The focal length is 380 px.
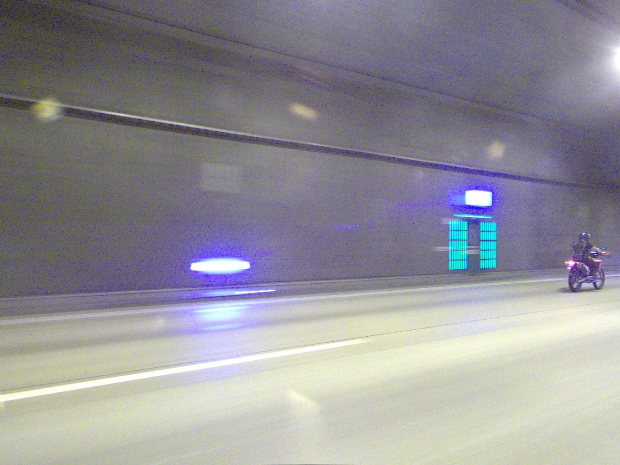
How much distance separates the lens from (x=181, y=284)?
363 inches

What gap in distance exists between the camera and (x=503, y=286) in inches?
445

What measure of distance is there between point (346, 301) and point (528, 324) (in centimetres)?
348

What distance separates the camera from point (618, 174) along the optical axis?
19.7m

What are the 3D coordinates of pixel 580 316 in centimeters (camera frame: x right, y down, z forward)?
(519, 154, 730)

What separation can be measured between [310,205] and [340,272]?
2.20 metres

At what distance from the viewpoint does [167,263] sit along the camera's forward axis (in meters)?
9.13

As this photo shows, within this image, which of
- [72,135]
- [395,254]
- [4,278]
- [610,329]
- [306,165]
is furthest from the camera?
[395,254]

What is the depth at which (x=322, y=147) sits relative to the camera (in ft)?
37.4

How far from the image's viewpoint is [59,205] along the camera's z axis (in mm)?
8013

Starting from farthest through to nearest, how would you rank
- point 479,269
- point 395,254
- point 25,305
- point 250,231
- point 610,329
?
1. point 479,269
2. point 395,254
3. point 250,231
4. point 25,305
5. point 610,329

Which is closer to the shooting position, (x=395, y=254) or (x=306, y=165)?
(x=306, y=165)

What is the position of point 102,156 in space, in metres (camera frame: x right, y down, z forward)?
(-4.57, -1.61, 8.42)

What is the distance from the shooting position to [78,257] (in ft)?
26.7

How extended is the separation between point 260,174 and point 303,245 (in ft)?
7.56

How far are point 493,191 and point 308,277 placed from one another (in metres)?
9.25

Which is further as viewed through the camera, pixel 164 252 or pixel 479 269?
pixel 479 269

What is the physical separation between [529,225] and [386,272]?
848 cm

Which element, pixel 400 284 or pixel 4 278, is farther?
pixel 400 284

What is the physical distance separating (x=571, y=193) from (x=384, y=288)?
14.0 metres

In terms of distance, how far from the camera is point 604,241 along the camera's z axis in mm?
20447

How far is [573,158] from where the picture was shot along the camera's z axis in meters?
19.0

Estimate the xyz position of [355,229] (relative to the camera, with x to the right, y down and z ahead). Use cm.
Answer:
(142, -8, 1199)
